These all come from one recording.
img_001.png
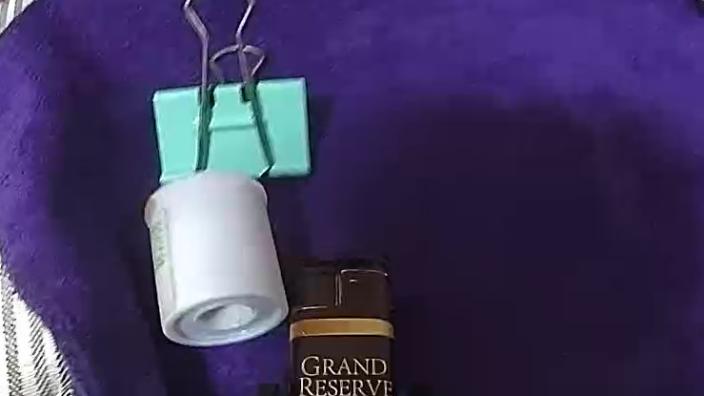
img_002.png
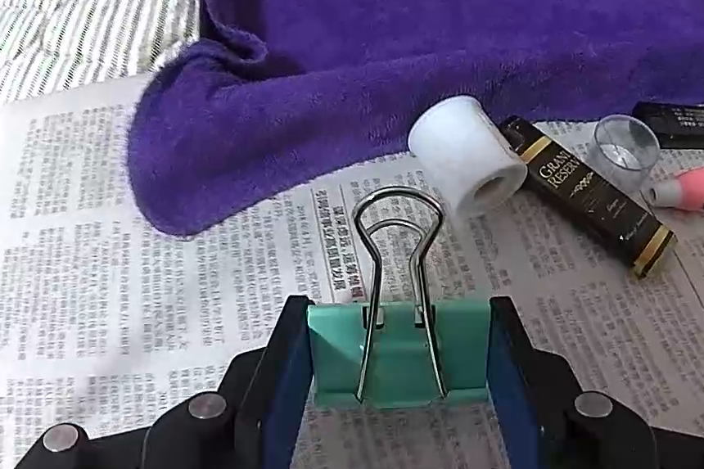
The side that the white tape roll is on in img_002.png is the right.
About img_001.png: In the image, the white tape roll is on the left.
